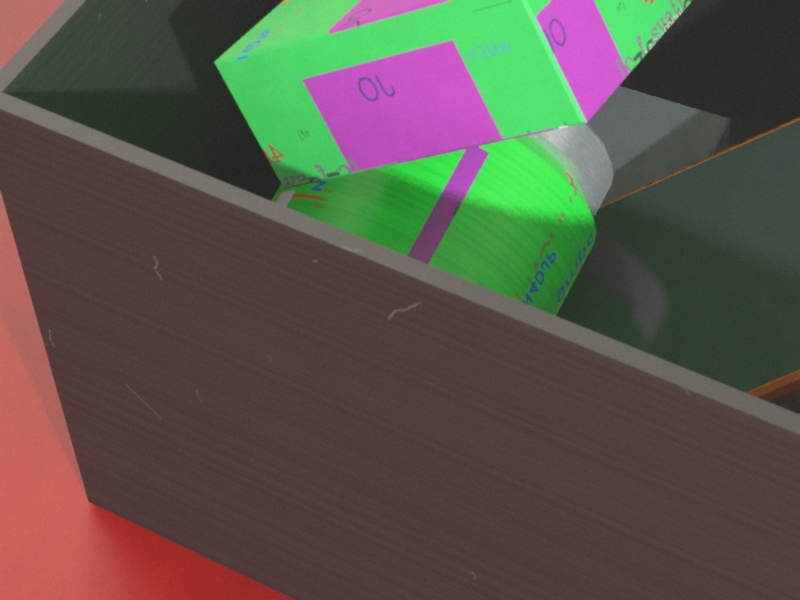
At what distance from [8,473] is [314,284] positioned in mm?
195

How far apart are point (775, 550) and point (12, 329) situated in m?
0.299

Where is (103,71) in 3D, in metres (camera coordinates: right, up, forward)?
(-0.075, 0.058, 0.567)

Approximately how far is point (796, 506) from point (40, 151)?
7.65 inches

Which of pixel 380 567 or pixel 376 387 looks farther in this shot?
pixel 380 567

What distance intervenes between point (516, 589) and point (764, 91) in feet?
0.817

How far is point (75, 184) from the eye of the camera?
53.2cm

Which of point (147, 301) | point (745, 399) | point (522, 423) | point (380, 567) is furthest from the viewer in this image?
point (380, 567)

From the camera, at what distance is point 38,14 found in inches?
31.24

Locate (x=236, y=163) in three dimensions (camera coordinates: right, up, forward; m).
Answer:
(-0.048, 0.040, 0.654)

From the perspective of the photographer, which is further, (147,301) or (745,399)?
(147,301)

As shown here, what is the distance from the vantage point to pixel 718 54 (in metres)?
0.758

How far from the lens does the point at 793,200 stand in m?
0.642

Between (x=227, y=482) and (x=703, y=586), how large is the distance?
0.480ft

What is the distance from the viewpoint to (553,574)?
54.8 cm

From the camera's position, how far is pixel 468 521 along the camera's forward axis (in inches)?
21.71

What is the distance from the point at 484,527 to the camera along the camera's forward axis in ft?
1.802

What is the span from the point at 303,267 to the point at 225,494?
0.122m

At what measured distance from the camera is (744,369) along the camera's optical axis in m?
0.622

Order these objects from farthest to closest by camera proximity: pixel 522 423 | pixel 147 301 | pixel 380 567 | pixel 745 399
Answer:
pixel 380 567 > pixel 147 301 > pixel 522 423 > pixel 745 399

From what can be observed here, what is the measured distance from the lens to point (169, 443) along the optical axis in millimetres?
605

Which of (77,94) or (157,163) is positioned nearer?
(157,163)

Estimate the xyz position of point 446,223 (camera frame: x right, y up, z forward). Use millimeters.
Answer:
(12, 20, 579)
